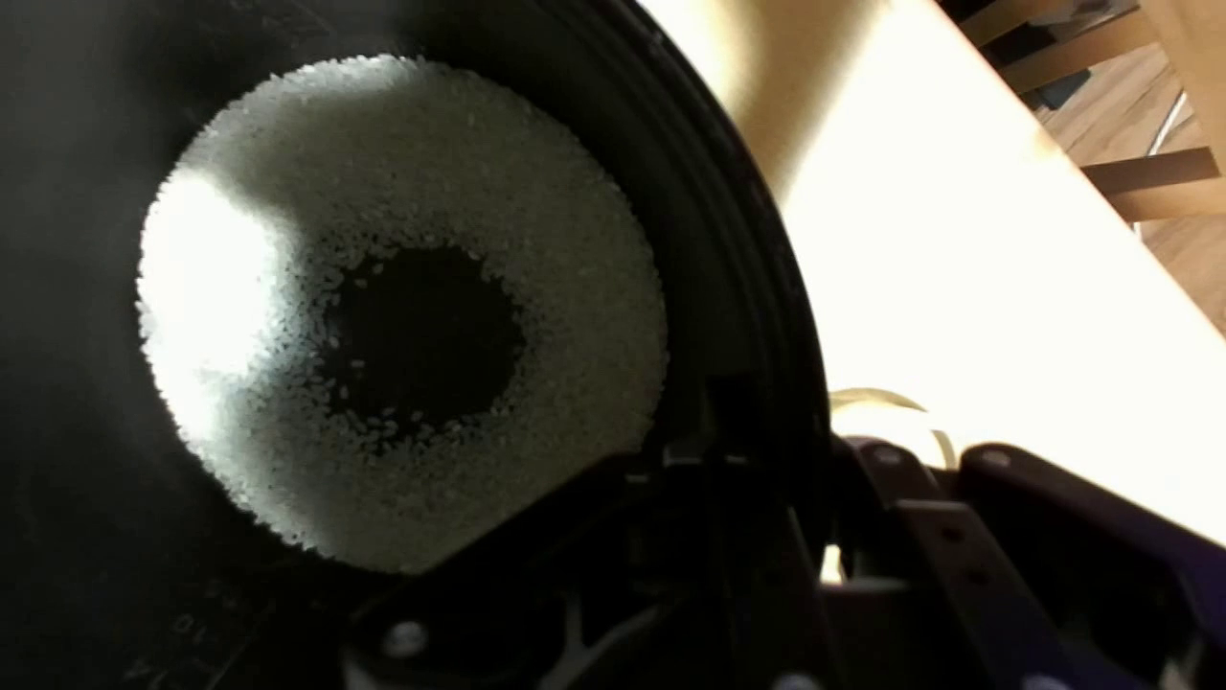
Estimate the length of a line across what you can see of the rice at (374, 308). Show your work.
Actual size ≈ 15.0 cm
Endpoints: (175, 422), (607, 175)
Apparent size = sqrt((607 - 175)^2 + (422 - 175)^2) = 498 px
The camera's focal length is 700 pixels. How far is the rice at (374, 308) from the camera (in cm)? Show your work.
Distance from the camera = focal length * actual size / apparent size = 700 * 15.0 / 498 = 21.1 cm
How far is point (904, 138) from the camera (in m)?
0.45
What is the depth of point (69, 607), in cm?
18.1
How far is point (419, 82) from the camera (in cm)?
18.9
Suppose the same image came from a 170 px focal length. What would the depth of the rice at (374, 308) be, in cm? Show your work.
Distance from the camera = focal length * actual size / apparent size = 170 * 15.0 / 498 = 5.1 cm
